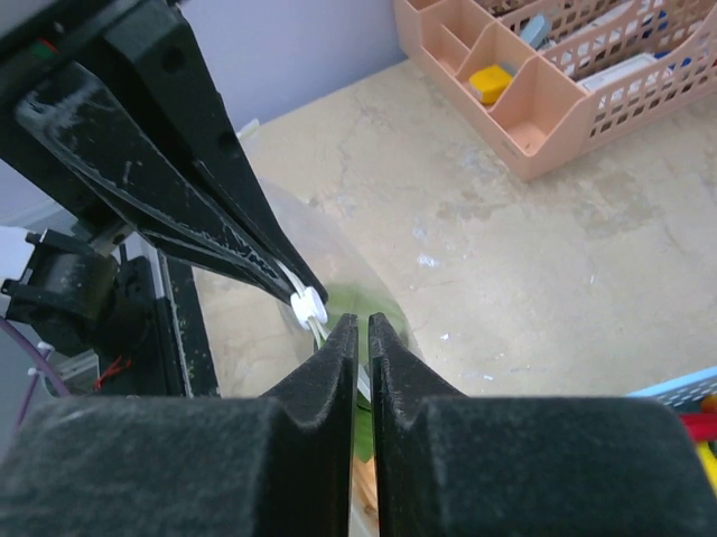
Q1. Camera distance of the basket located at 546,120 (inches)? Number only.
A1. 19.6

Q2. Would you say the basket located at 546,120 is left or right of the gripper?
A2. right

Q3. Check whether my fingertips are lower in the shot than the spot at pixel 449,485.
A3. no

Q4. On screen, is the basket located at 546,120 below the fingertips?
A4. no

